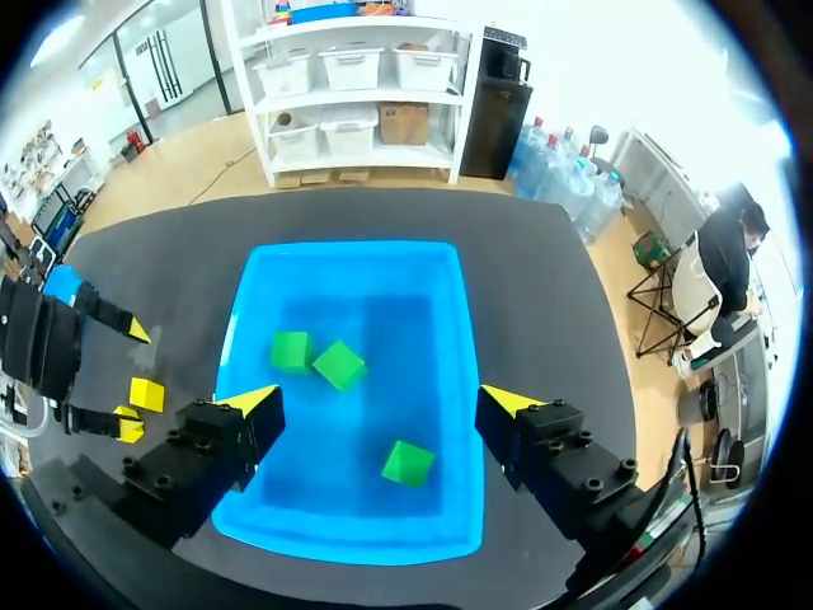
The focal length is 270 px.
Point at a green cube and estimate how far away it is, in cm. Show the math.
Pixel: (339, 365)
Endpoints: (327, 380), (353, 352)
Apparent size = √((353 - 327)² + (380 - 352)²) = 38 px
Actual size ≈ 2.9 cm
Depth = focal length × actual size / apparent size = 270 × 2.9 / 38 = 20.6 cm
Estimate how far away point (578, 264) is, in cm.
29.5
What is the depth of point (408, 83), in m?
0.971
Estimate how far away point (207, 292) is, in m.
0.268
